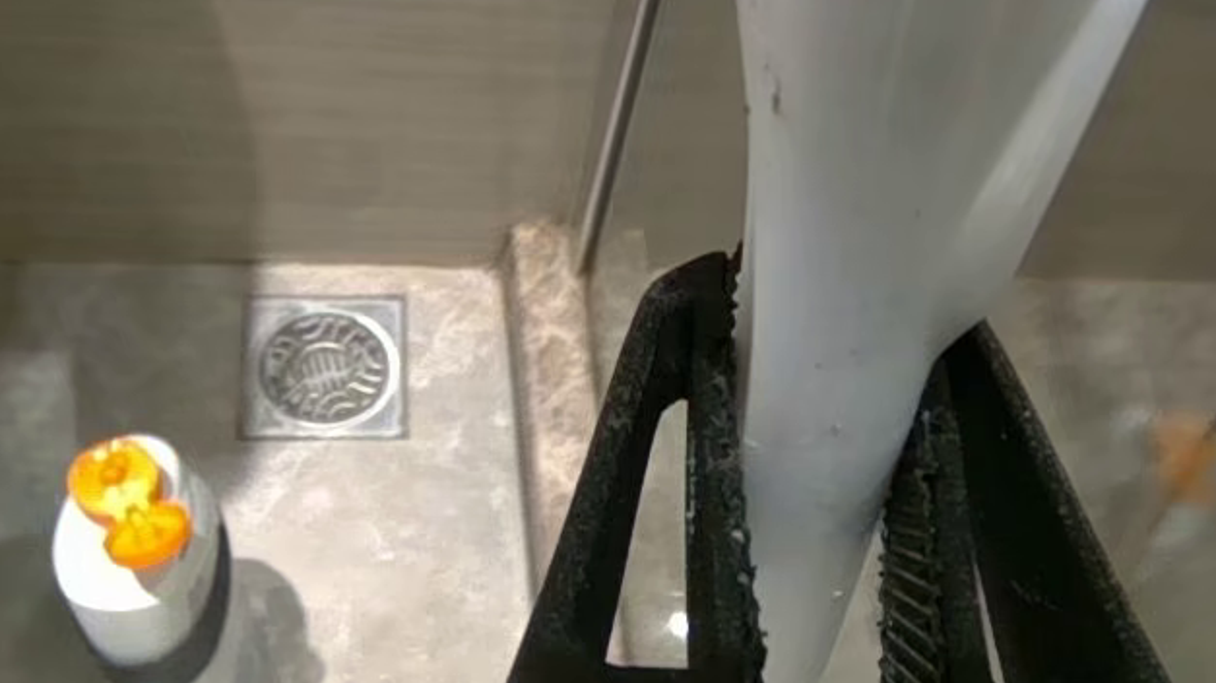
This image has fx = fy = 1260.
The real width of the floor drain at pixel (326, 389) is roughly 3.8 inches.
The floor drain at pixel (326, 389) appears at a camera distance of 30.8 inches.
